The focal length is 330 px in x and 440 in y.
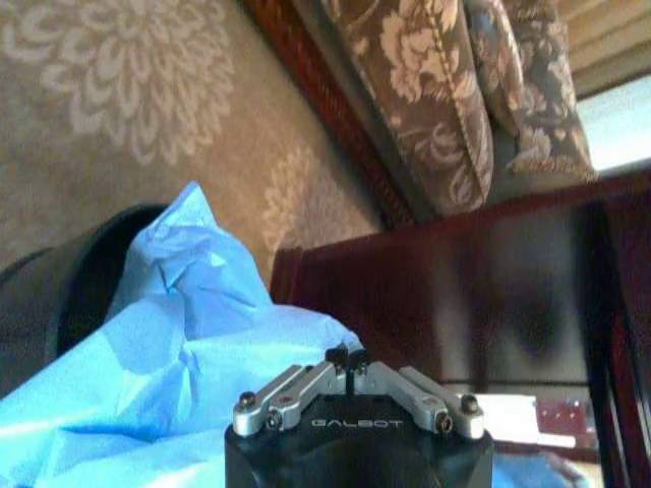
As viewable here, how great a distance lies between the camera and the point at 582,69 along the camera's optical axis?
2520 mm

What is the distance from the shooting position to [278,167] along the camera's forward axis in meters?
0.89

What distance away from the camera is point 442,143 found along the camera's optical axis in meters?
0.88

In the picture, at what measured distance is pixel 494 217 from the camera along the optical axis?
584 mm

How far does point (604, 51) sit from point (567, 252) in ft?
8.79

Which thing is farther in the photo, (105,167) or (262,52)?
(262,52)

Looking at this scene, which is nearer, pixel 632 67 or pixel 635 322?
pixel 635 322

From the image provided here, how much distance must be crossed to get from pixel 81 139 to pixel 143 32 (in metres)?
0.20

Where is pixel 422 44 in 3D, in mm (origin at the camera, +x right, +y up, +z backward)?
(194, 322, -696)

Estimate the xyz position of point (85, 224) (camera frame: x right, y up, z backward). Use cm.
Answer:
(-37.5, 2.7, -50.4)

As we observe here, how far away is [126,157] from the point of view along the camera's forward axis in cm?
56.4

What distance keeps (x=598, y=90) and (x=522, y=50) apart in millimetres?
1903

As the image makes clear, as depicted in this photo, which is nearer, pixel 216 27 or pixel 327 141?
pixel 216 27

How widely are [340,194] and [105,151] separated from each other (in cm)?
72.6

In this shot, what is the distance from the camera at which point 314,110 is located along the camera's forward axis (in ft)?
3.42

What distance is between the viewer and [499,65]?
3.108 ft

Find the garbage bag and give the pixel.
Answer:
[193,337]

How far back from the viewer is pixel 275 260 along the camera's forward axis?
83.5cm
